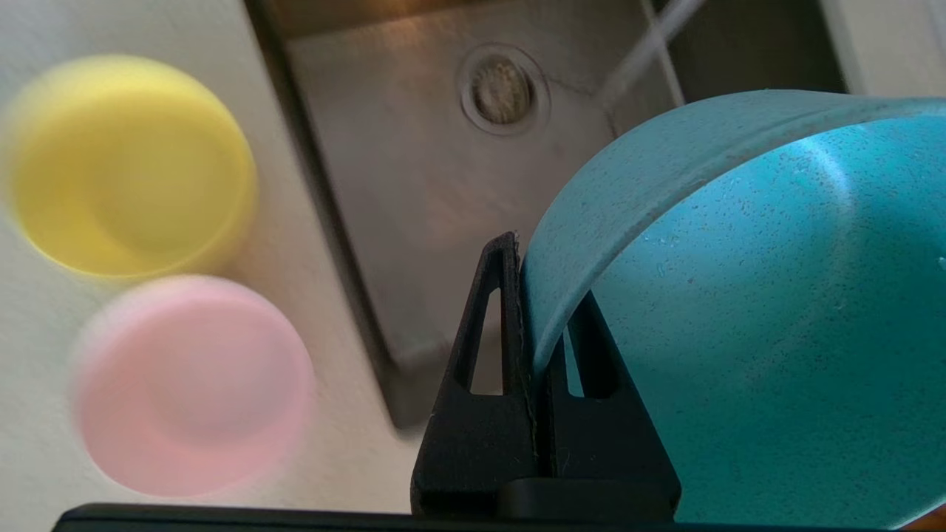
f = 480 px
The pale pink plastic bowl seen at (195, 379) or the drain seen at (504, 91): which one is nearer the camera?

pale pink plastic bowl

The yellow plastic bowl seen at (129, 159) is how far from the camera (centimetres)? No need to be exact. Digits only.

30

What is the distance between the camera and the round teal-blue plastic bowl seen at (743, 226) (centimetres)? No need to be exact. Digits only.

14

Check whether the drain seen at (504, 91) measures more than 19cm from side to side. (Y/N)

N

